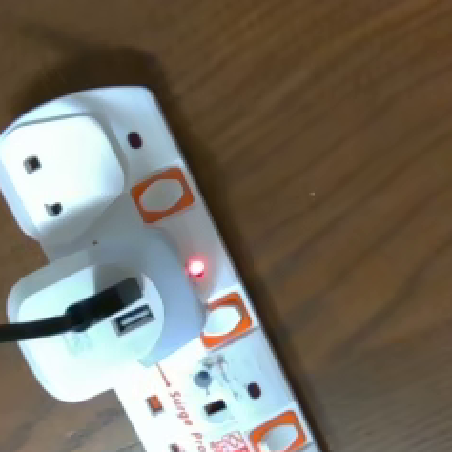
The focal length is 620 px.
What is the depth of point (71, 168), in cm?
23.9
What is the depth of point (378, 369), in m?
0.270
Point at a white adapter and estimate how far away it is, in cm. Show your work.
Pixel: (92, 176)
Endpoints: (47, 387), (246, 292)
Apparent span = sqrt((246 - 47)^2 + (387 - 292)^2) = 221 px
Actual span ≈ 8.7 cm
Distance from the camera = focal length * actual span / apparent span = 620 * 8.7 / 221 = 24.4 cm
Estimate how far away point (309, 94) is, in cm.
25.2
